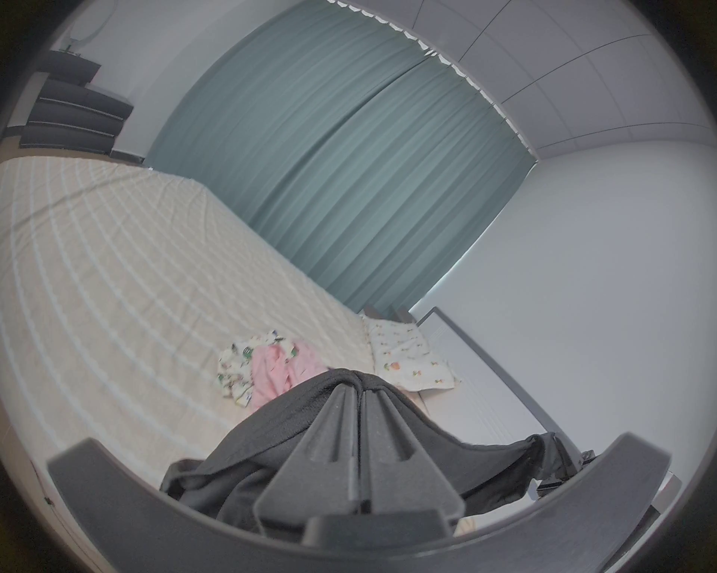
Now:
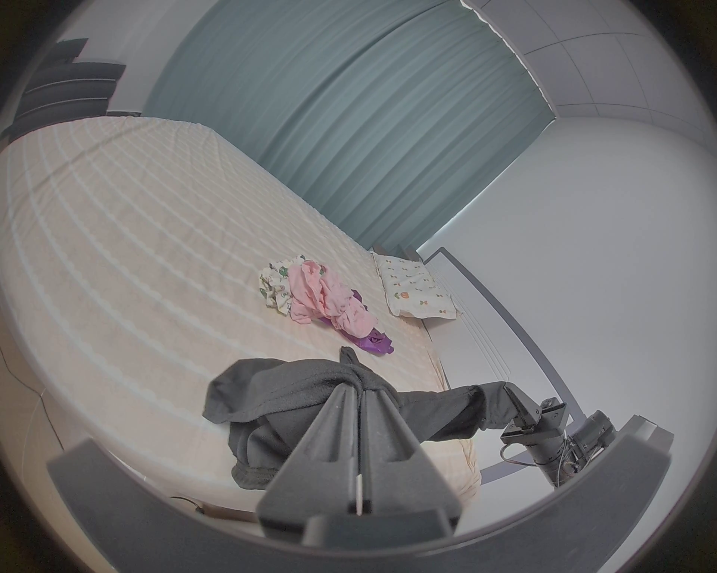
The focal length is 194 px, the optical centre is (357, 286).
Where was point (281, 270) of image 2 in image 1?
[246, 351]
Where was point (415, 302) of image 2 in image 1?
[407, 373]
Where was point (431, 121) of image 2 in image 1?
[417, 180]
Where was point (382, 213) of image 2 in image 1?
[373, 275]
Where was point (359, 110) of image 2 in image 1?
[346, 173]
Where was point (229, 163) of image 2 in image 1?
[214, 224]
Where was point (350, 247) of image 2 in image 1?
[337, 313]
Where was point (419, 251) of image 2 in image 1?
[412, 311]
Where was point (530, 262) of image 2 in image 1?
[530, 316]
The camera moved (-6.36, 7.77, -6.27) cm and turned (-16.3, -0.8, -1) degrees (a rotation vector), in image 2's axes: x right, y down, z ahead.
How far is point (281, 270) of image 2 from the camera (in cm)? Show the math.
Same point in image 1: (246, 351)
Lens distortion: too large to triangulate
Estimated depth: about 54.1 cm
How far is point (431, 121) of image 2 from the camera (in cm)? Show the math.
Same point in image 1: (417, 180)
Lens distortion: too large to triangulate
Estimated depth: about 124.2 cm
